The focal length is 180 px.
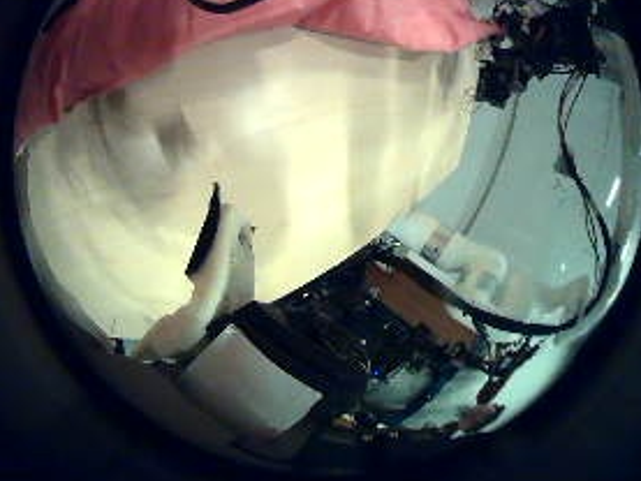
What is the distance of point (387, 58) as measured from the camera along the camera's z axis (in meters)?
0.106

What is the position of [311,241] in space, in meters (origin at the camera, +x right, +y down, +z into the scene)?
(-0.012, 0.002, 0.244)

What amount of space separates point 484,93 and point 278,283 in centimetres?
44.1

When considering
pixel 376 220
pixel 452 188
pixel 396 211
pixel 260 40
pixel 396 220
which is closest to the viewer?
pixel 260 40

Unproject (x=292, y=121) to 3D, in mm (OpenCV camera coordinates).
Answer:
(-24, -92, 117)

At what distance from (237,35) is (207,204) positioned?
13.0 cm

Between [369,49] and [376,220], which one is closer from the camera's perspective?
[369,49]

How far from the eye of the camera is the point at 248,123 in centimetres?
10.2

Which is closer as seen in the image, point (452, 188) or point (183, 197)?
point (183, 197)

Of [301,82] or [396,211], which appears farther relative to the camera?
[396,211]

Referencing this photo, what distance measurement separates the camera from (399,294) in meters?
1.556

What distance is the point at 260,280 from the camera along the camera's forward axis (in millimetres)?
246

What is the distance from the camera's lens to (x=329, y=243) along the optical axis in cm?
27.4

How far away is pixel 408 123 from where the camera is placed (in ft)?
0.640

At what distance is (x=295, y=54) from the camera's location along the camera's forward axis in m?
0.075

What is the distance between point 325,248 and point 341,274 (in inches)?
8.86

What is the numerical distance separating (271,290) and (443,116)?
0.447 m

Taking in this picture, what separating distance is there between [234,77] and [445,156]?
19.64 inches

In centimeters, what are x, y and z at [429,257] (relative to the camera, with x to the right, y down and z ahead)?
(24.4, 6.0, 38.4)

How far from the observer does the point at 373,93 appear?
13.2cm

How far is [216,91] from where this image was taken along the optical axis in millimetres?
74

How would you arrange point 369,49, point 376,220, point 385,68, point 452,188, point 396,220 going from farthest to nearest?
point 452,188 → point 396,220 → point 376,220 → point 385,68 → point 369,49

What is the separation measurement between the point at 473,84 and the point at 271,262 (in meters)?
0.669
